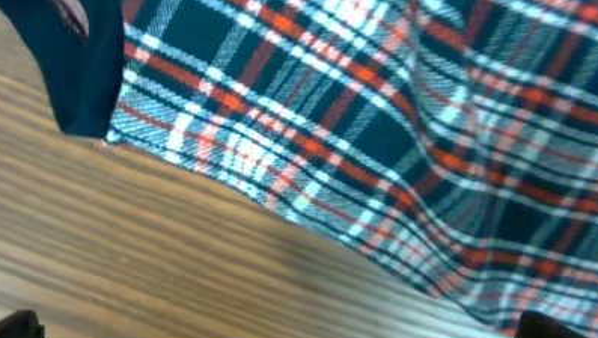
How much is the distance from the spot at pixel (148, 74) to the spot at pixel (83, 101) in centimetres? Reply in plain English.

approx 3.0 cm

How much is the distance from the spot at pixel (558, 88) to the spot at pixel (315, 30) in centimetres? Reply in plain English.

approx 10.1 cm

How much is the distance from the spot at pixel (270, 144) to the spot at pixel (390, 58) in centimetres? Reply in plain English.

approx 5.9 cm

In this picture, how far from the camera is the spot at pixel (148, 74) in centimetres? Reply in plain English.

About 18.6 cm.

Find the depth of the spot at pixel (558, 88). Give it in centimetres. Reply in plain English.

Roughly 20.0 cm.

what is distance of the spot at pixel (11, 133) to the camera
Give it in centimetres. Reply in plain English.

Estimated at 20.4 cm.

